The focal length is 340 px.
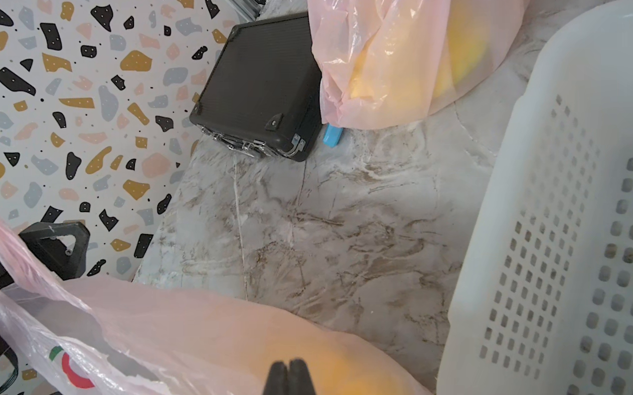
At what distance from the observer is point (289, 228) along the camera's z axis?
0.46 m

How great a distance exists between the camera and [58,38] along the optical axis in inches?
22.28

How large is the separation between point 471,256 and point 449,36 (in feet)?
0.63

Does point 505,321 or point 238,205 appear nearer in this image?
point 505,321

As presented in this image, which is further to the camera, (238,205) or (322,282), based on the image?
(238,205)

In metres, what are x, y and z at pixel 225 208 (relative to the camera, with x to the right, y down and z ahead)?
(-0.156, 0.016, 0.562)

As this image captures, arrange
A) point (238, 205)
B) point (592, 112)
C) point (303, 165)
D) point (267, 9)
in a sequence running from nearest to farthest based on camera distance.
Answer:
point (592, 112), point (303, 165), point (238, 205), point (267, 9)

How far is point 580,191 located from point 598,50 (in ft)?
0.28

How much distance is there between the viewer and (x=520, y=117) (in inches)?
8.77

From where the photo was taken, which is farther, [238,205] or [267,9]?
[267,9]

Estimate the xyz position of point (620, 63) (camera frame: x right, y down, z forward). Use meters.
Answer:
(0.189, -0.079, 0.225)

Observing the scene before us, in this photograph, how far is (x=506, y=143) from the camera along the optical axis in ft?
0.73

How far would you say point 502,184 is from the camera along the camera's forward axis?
215 millimetres

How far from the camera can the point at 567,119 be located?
0.23m

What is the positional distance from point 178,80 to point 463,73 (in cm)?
61.1

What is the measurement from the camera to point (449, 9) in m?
0.29

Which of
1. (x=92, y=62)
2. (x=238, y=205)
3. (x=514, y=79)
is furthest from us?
(x=92, y=62)

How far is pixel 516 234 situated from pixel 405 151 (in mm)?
189

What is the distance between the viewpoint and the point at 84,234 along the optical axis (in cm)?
30.1

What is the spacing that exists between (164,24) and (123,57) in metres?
0.11

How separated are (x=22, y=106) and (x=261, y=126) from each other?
1.503 feet

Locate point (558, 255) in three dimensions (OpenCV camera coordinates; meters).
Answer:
(0.163, 0.036, 0.245)

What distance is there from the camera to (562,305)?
0.26 metres
